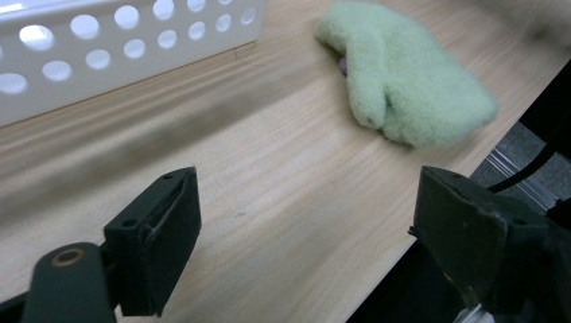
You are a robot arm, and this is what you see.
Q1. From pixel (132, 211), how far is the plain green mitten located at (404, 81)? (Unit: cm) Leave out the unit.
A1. 14.1

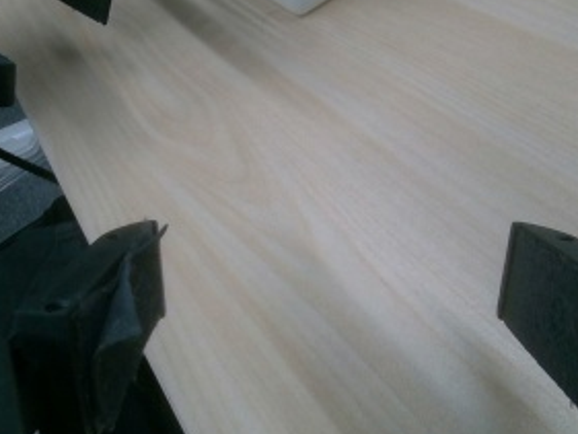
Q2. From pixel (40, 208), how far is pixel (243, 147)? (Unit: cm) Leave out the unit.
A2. 118.1

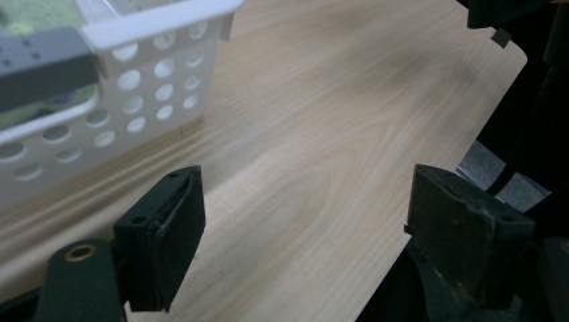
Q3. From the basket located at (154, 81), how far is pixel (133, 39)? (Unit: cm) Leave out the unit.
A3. 3.8

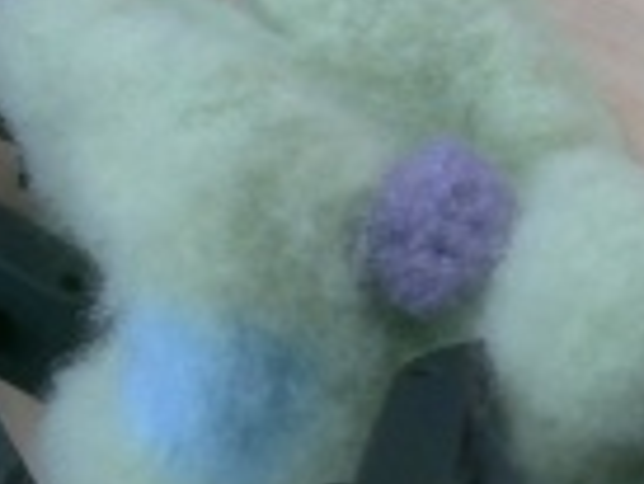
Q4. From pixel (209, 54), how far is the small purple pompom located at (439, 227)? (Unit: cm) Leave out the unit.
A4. 3.4

